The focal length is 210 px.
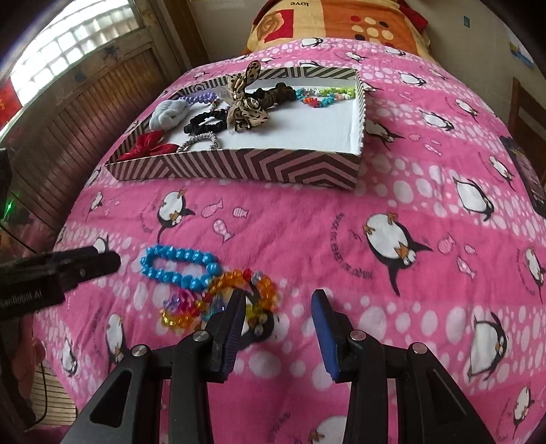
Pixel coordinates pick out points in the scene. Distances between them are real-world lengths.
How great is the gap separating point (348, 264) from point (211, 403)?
12.8 cm

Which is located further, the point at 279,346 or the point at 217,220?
the point at 217,220

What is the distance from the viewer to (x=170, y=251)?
15.4 cm

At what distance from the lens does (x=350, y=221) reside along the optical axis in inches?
5.67

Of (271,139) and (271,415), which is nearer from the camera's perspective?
(271,415)

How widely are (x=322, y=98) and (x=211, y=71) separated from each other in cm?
36.4

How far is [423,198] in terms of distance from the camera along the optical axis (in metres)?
0.141

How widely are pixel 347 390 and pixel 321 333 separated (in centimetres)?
4.6

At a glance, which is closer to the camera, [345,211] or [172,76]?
[345,211]

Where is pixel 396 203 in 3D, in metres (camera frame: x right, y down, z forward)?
(0.096, -0.030, 0.144)

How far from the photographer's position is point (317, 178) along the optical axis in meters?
0.153

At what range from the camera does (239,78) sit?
232mm

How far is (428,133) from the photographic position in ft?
0.582

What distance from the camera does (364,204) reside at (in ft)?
0.488

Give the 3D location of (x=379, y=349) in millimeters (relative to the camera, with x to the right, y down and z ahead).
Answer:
(40, 41, 66)

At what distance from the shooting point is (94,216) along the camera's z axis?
0.223m

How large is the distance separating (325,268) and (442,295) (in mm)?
86

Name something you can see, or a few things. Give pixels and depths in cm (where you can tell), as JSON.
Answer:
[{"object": "blue bead bracelet", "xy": [177, 265]}, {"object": "striped tray", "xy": [239, 167], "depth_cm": 16.6}, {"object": "phone", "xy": [529, 178]}]
